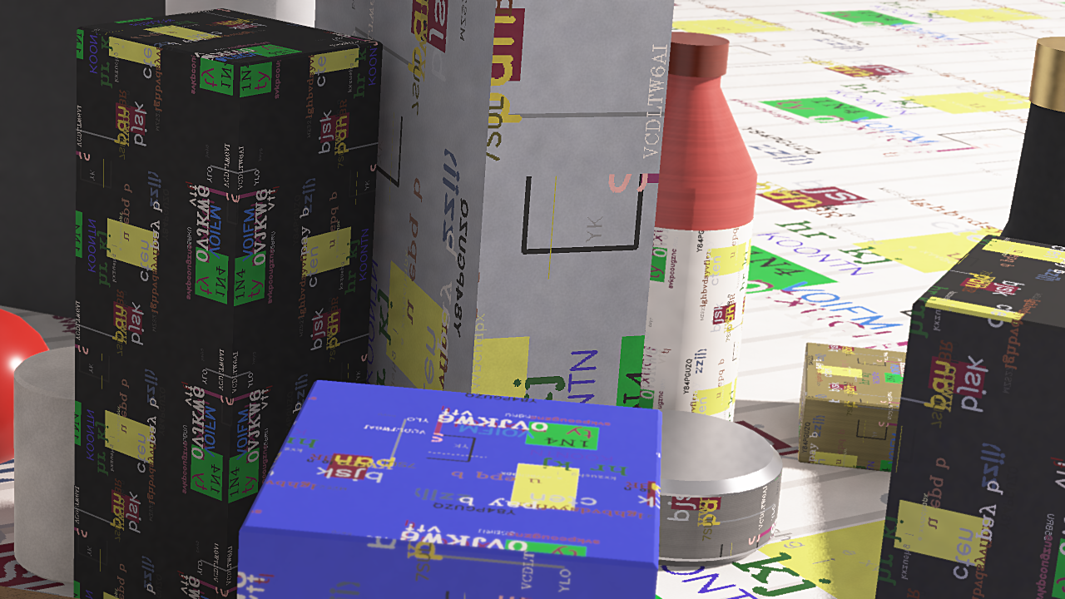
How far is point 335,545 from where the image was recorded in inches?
13.87

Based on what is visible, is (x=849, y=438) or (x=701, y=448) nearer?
(x=701, y=448)

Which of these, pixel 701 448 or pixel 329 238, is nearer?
pixel 329 238

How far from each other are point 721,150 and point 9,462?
31.4cm

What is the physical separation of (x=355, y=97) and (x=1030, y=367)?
28.5cm

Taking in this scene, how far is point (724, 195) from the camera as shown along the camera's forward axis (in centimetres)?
86.4

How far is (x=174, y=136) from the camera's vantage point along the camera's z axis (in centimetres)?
64.9

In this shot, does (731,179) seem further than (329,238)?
Yes

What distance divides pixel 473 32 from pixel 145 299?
143 millimetres

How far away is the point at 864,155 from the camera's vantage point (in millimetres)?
1508

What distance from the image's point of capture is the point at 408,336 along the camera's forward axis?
680 millimetres

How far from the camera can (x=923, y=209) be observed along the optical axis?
4.497 ft

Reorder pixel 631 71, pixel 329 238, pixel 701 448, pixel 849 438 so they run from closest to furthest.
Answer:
pixel 631 71 → pixel 329 238 → pixel 701 448 → pixel 849 438

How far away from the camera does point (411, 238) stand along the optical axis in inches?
26.48

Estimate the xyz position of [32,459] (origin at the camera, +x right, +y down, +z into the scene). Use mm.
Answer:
(-175, 56, 748)

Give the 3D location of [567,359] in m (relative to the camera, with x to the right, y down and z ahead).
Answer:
(0.011, 0.018, 0.634)

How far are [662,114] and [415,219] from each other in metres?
0.09

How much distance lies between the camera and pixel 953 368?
456 millimetres

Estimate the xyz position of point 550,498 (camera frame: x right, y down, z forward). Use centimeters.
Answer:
(0.3, 3.5, 37.3)

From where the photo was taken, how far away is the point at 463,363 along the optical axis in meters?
0.63

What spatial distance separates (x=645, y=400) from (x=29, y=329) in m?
0.25

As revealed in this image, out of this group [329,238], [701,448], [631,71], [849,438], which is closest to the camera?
[631,71]

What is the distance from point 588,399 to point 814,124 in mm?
991
